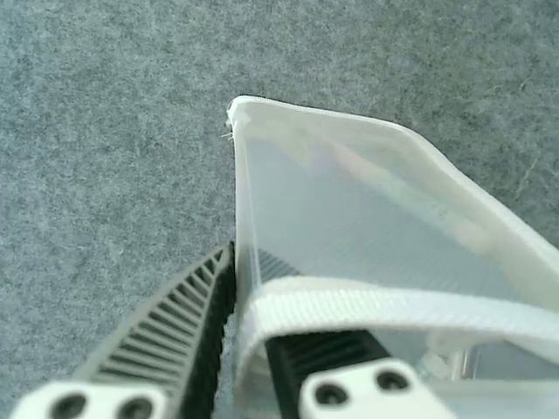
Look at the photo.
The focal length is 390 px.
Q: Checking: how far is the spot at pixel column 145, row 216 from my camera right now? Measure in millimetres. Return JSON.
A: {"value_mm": 265}
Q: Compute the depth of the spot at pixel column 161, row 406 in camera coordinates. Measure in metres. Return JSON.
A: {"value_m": 0.069}
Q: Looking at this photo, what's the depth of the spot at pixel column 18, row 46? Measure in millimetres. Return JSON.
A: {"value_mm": 256}
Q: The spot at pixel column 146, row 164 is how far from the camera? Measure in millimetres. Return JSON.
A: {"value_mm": 265}
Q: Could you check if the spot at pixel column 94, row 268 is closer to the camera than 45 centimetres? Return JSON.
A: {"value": true}
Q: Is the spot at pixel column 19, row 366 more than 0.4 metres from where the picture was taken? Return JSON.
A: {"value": false}
